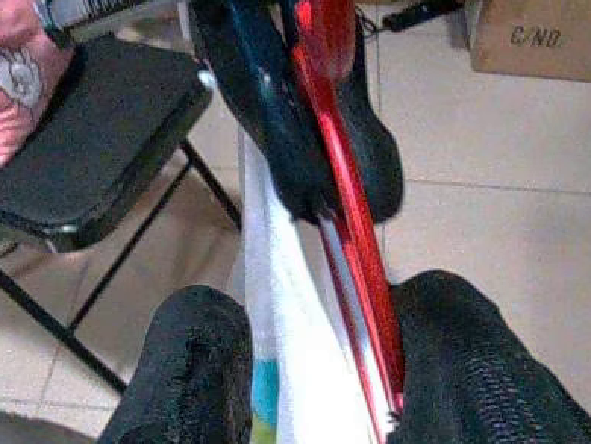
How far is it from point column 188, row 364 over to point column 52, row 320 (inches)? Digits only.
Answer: 33.8
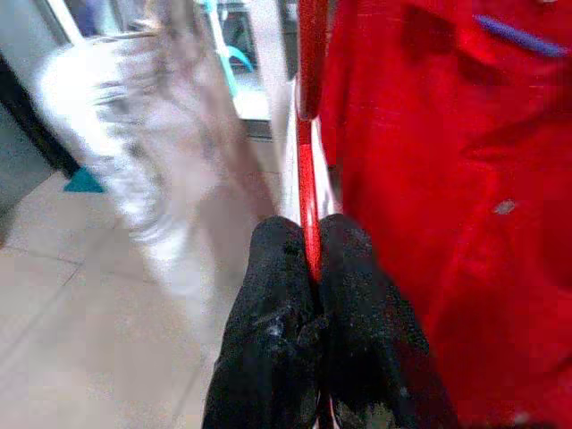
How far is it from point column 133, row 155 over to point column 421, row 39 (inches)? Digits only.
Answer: 8.9
